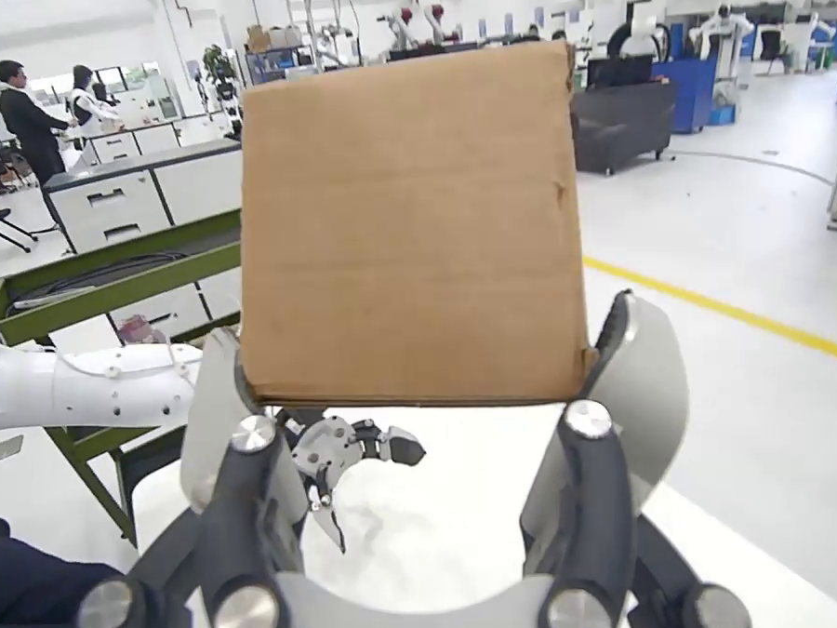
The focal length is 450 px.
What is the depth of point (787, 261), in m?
2.12
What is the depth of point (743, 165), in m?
3.39
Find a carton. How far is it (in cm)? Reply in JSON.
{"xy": [406, 224], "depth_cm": 9.9}
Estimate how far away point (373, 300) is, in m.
0.10
